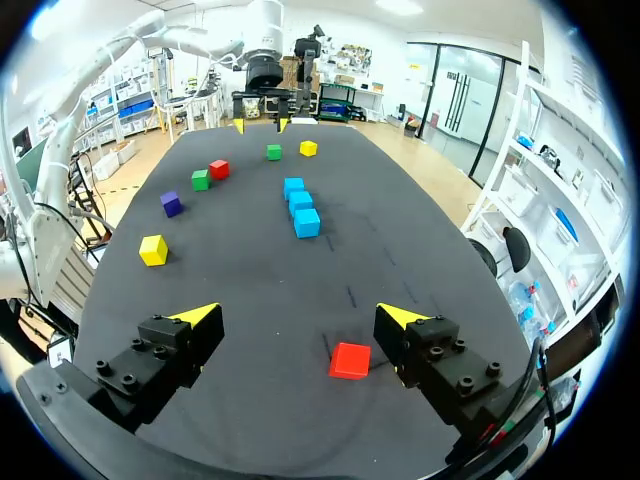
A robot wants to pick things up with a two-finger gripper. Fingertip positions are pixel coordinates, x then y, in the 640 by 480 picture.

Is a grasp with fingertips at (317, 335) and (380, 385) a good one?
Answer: Yes

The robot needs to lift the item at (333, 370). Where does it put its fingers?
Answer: [[320, 359], [371, 367]]

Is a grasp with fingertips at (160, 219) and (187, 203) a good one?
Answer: Yes

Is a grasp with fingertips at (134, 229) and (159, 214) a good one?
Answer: No

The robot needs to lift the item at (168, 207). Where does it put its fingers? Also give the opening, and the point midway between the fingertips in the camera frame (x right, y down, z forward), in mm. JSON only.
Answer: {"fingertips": [[160, 213], [184, 202]], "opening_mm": 51, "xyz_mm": [-236, -45, 317]}

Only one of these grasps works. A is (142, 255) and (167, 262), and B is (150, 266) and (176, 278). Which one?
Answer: A

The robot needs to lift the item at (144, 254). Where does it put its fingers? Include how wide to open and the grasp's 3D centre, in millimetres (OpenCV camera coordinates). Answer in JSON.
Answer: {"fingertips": [[146, 278], [172, 234]], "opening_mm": 83, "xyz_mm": [-205, 31, 243]}

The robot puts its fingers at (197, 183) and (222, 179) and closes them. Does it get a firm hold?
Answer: No

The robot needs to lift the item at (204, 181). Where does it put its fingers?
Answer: [[189, 185], [214, 182]]

